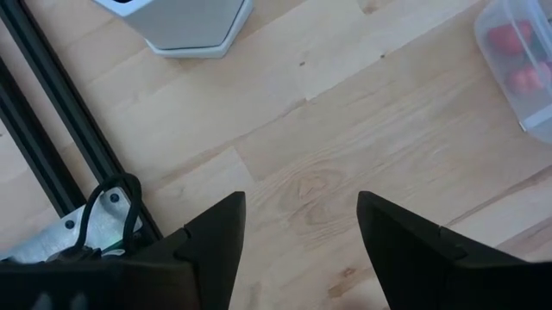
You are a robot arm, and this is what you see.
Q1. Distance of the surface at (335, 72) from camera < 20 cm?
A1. No

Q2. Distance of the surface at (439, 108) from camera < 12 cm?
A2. No

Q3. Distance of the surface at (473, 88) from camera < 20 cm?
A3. No

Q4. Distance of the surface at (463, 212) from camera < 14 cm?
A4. No

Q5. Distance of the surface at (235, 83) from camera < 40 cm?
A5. Yes

